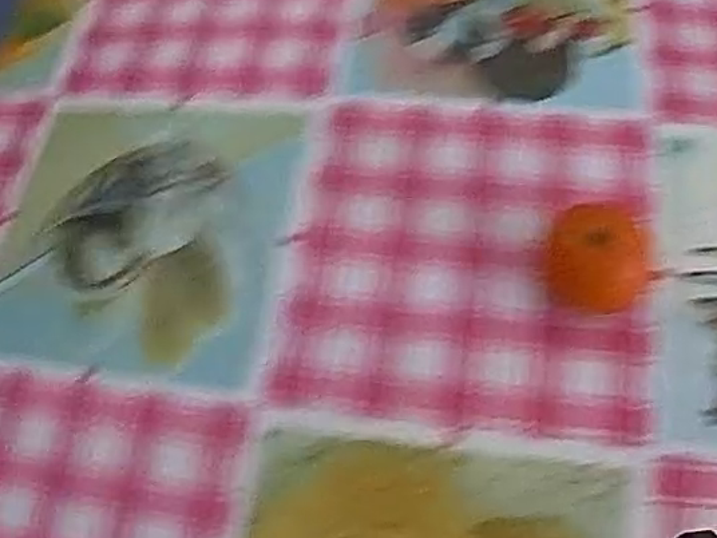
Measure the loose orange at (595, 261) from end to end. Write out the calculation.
Actual size ≈ 3.7 cm
Endpoints: (592, 199), (599, 317)
Size in pixels = √((599 − 592)² + (317 − 199)²) = 118 px
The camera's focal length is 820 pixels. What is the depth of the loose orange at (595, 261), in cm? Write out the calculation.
Distance from the camera = focal length × actual size / size in pixels = 820 × 3.7 / 118 = 25.7 cm
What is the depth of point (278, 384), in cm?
26.4
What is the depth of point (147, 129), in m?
0.327
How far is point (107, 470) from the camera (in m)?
0.258
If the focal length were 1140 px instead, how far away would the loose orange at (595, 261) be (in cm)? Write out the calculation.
Distance from the camera = focal length × actual size / size in pixels = 1140 × 3.7 / 118 = 35.7 cm
